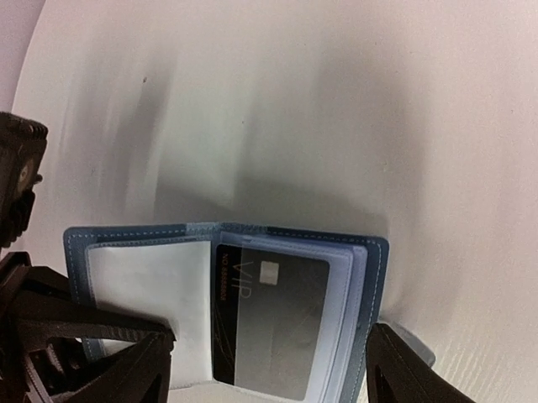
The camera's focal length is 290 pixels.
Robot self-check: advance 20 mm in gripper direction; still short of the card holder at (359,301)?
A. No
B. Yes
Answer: B.
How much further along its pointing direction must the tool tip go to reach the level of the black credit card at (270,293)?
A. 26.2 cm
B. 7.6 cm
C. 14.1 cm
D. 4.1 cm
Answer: D.
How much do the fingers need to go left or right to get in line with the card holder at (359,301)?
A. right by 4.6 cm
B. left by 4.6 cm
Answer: A.
